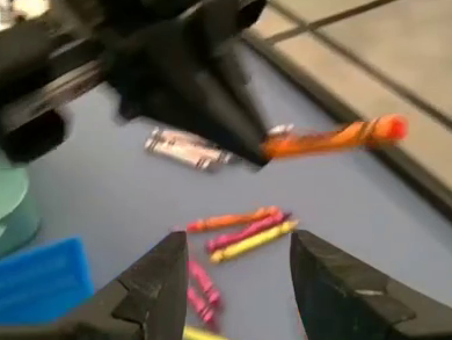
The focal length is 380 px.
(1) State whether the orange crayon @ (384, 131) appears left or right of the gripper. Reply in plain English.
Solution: Compared with the jaws, the orange crayon @ (384, 131) is off to the right.
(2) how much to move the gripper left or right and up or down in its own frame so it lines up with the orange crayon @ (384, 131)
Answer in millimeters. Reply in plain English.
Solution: To center the orange crayon @ (384, 131) on the tool axis, the gripper moves 48 mm right and 31 mm up.
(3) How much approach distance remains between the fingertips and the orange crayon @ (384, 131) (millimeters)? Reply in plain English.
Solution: Depth-wise, along the approach, the orange crayon @ (384, 131) lies in front of the fingers by 25 mm.
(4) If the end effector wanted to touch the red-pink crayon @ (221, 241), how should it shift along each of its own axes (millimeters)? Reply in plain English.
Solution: The fingertips will meet the red-pink crayon @ (221, 241) after a gripper-frame move of 6 mm right, 110 mm down and 213 mm forward.
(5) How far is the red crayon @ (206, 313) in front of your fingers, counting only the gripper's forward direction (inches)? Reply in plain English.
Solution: The along-axis distance from the fingertips to the red crayon @ (206, 313) works out to 6.1 in.
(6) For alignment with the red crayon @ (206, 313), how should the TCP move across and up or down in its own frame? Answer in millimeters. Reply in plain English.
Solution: Aligning the claw with the red crayon @ (206, 313) in the tool frame takes 8 mm left and 145 mm down.
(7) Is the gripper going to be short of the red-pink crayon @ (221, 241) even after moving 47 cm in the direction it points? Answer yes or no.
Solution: no
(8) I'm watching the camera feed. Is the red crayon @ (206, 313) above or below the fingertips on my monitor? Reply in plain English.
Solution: In the photo, the red crayon @ (206, 313) is below the fingertips.
